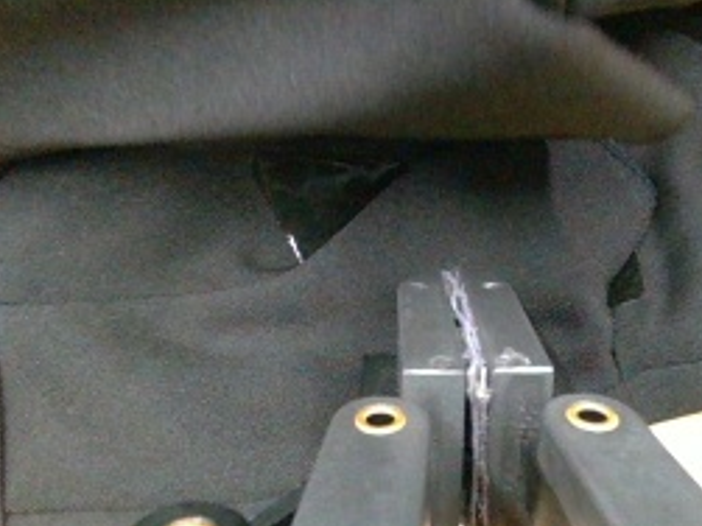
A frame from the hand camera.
**Is the spot at pixel (202, 449) more in the foreground than the spot at pixel (144, 200)? True or false?**
True.

**Let me know the depth of the spot at pixel (155, 477). Answer in meters.**
0.108 m.

**I'd like the distance from the camera to the spot at pixel (244, 373). Answer in meters.**
0.115 m.

